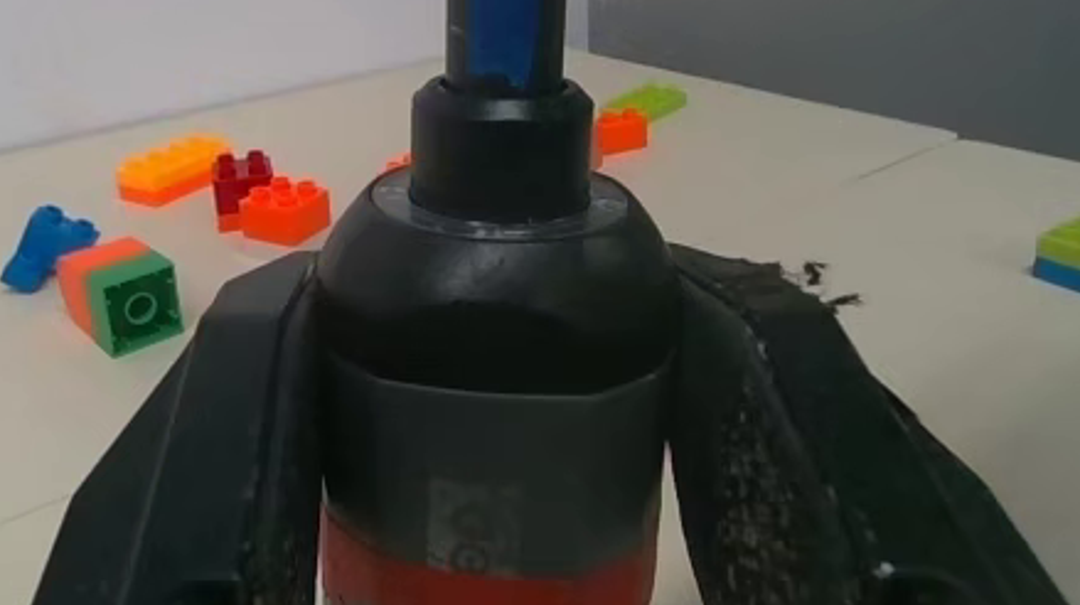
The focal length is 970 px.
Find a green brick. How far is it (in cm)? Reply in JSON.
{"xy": [136, 303], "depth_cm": 38.5}
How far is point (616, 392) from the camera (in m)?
0.081
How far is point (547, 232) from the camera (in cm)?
8.3
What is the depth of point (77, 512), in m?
0.065
